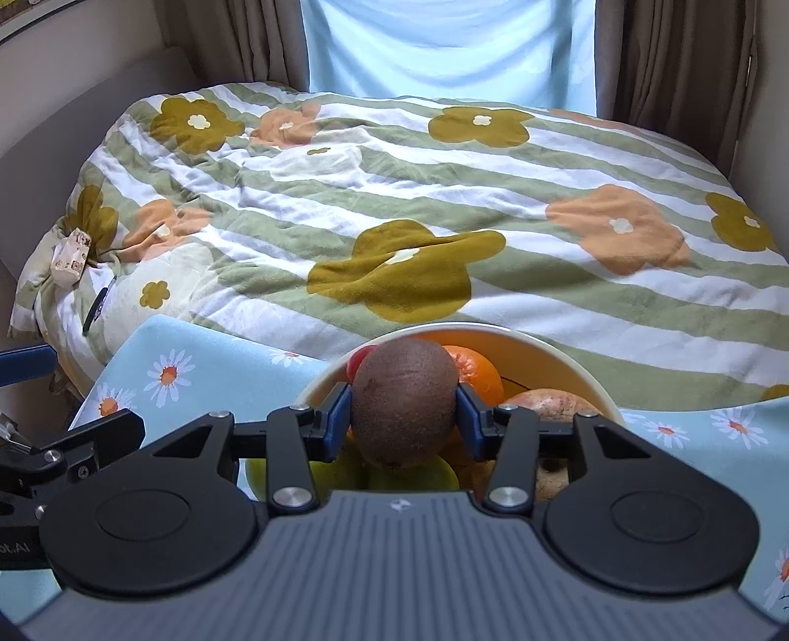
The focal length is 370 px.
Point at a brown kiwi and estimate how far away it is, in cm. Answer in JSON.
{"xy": [404, 386], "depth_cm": 12.3}
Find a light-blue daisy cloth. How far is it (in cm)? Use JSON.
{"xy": [176, 370], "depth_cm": 26.3}
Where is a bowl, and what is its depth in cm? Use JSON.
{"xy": [527, 364], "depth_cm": 21.0}
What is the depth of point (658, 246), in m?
0.529
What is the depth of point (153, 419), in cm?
23.4
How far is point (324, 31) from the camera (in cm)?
114.6
